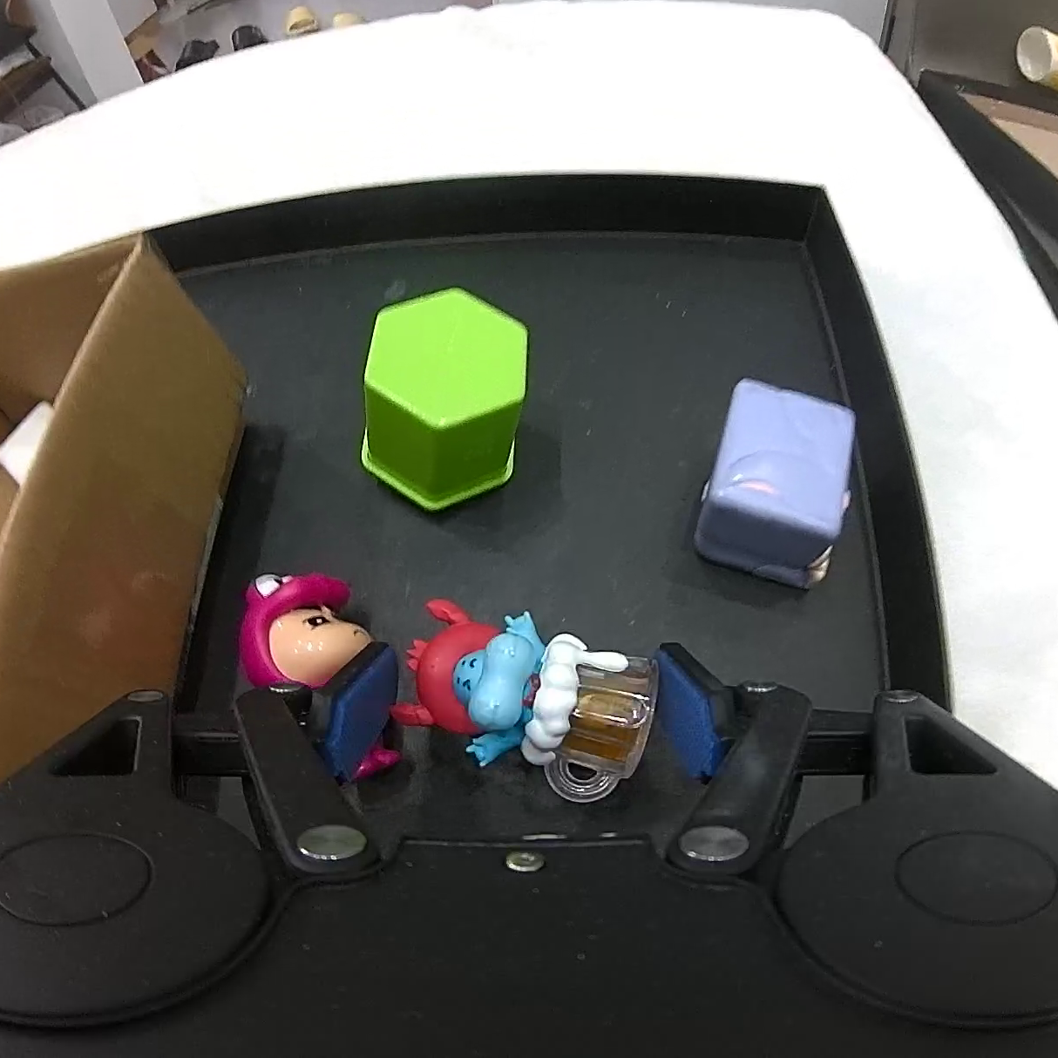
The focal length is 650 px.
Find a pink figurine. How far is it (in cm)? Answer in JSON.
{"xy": [295, 639], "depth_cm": 16.9}
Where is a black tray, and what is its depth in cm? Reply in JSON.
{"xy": [654, 293], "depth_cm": 25.8}
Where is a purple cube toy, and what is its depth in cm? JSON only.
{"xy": [775, 497], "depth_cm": 16.7}
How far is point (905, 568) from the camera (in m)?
0.180
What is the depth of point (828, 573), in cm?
19.9
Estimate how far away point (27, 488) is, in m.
0.122
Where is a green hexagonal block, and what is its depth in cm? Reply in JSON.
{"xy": [445, 363], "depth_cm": 18.5}
